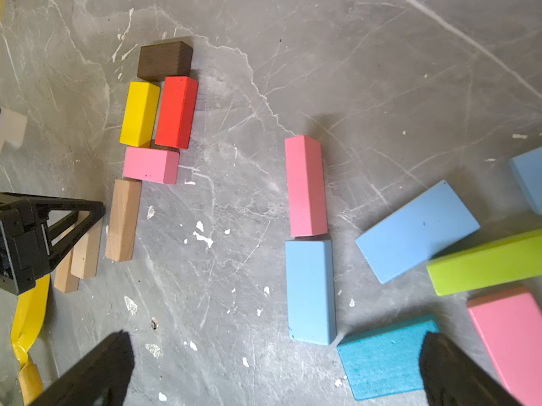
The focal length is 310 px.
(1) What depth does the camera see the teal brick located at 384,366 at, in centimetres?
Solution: 17.3
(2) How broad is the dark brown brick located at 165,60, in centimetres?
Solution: 3.4
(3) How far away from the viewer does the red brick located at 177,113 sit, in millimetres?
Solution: 276
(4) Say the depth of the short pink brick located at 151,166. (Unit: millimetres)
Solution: 286
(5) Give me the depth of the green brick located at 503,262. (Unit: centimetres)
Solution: 14.1
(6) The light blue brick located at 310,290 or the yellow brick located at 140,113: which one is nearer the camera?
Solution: light blue brick
